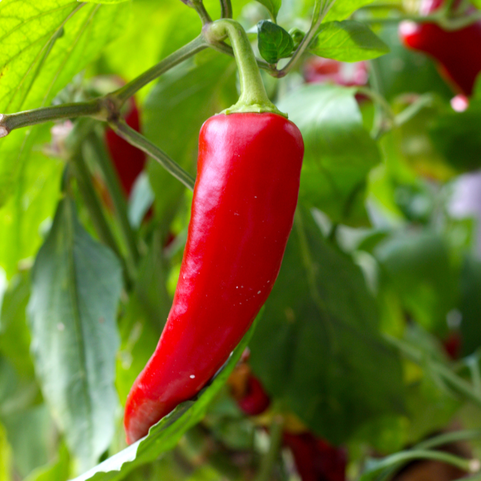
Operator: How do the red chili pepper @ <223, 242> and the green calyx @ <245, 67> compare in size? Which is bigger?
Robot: red chili pepper
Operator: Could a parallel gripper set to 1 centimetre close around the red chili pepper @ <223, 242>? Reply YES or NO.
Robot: NO
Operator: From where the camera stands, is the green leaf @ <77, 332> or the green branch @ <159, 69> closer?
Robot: green branch
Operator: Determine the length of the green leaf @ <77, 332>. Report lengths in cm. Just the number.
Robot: 8.6
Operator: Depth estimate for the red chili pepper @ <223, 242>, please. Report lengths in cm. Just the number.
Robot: 17.6
